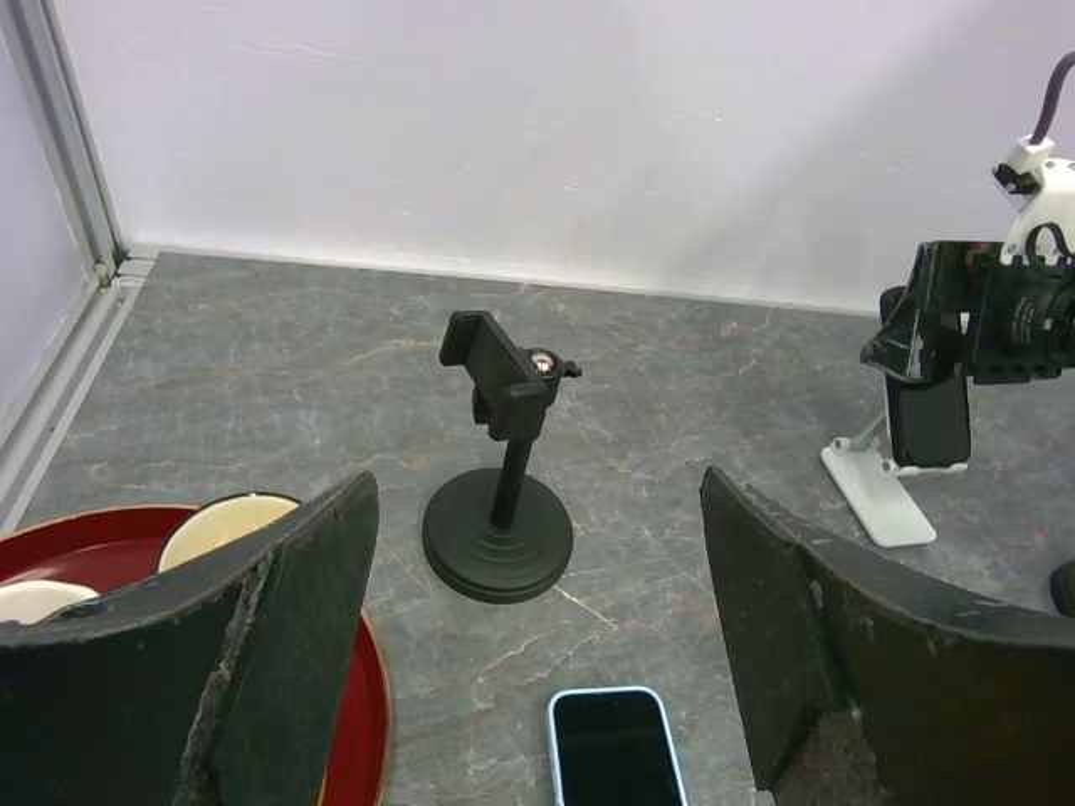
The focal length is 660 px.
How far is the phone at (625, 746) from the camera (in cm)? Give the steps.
True size ≈ 7.4 cm
Edge pixels: (551, 746), (672, 746)
Apparent size = 672 − 551 = 121 px
Depth = focal length × true size / apparent size = 660 × 7.4 / 121 = 40.4 cm
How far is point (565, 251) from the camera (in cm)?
75.4
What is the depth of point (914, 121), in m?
0.696
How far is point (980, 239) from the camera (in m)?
0.814
